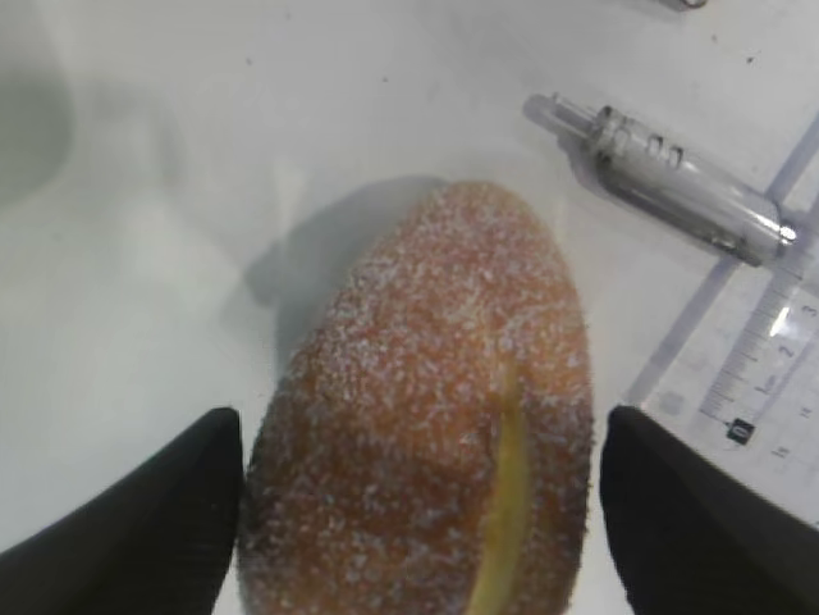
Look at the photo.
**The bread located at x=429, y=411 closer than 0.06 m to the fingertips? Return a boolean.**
true

